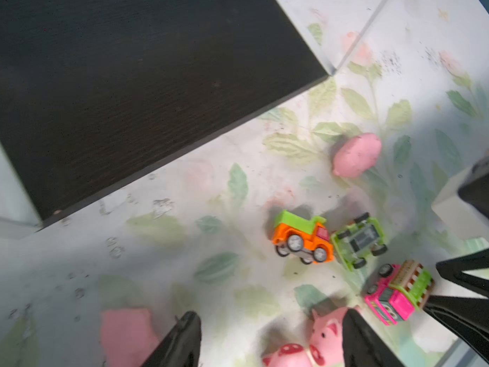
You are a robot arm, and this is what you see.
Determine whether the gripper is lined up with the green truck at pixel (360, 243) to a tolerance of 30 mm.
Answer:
no
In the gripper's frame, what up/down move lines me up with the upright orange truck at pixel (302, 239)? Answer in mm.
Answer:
It's 29 mm down.
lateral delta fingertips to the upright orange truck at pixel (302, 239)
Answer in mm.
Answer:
24 mm to the right.
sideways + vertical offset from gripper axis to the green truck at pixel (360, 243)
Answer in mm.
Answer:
Shift 70 mm to the right and 37 mm down.
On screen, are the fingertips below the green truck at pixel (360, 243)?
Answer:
Yes.
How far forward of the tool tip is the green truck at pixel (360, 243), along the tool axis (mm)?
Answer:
82 mm.
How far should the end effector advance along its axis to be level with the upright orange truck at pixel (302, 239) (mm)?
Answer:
Around 77 mm forward.
